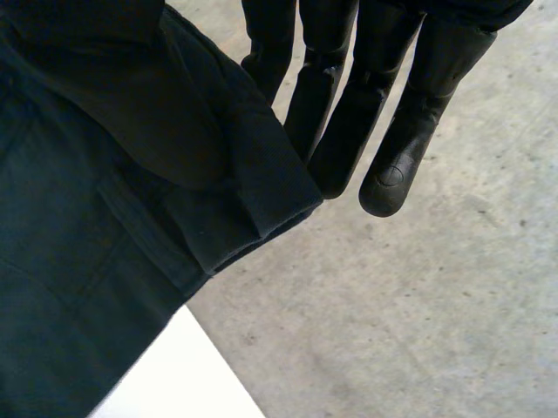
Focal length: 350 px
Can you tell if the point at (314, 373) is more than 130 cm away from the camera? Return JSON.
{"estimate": false}
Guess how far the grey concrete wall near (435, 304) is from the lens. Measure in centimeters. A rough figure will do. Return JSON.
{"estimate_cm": 61}
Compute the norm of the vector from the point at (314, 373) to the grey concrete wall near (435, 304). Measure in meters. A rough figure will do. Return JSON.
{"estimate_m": 0.26}
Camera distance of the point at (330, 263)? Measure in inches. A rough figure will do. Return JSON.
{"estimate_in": 26}
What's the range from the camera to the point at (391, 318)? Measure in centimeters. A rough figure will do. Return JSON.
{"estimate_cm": 63}
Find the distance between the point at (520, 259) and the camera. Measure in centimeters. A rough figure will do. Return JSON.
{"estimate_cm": 57}
